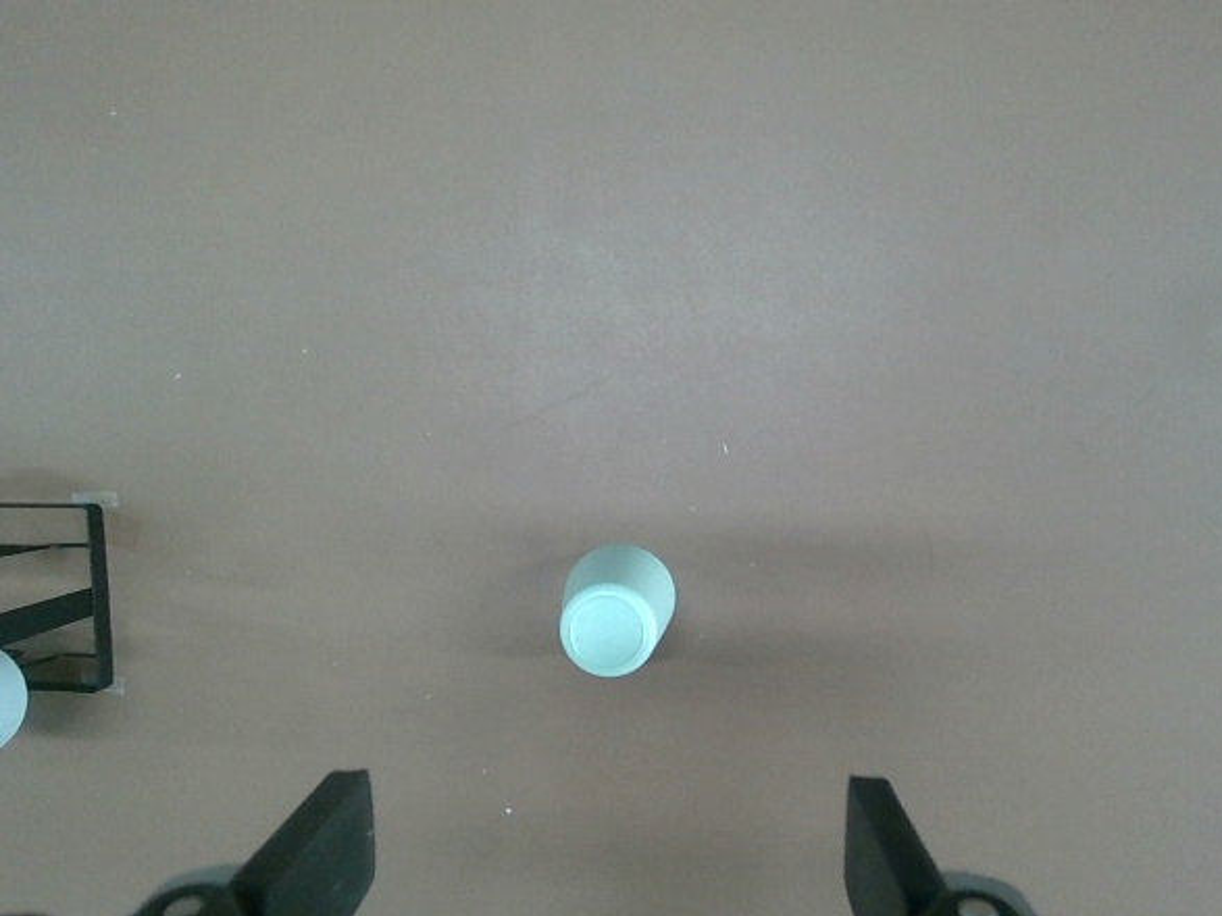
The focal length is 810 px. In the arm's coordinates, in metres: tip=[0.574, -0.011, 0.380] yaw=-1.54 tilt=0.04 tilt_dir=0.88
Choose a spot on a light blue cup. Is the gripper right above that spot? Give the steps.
Light blue cup: at (621, 588)
Spot straight below the gripper: (665, 538)
Offset right in the picture ~ -0.022 m
Offset up in the picture ~ -0.015 m
Picture right, in the arm's axes = (cos(yaw), sin(yaw)) = (cos(-1.54), sin(-1.54)) = (0.031, -1.000)
Picture up, in the arm's axes = (-sin(yaw), cos(yaw)) = (1.000, 0.031)
Move = offset right * picture right + offset up * picture up = -0.022 * (0.031, -1.000) + (-0.015) * (1.000, 0.031) = (-0.016, 0.022) m
Goal = tip + move = (0.574, -0.011) + (-0.016, 0.022) = (0.558, 0.011) m
Length of the move = sqrt((-0.016)**2 + 0.022**2) = 0.027 m
Lined up (within 0.02 m)? 0.027 >= 0.02, so no
